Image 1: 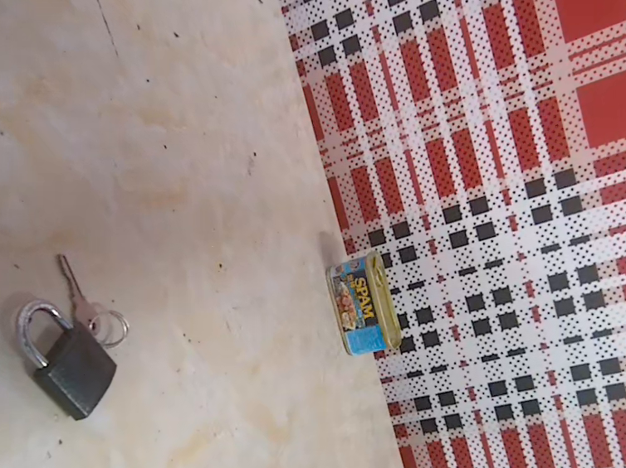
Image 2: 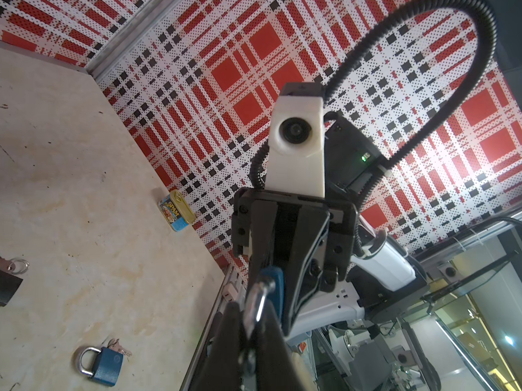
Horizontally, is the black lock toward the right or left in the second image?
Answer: Left
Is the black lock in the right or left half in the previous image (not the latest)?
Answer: Left
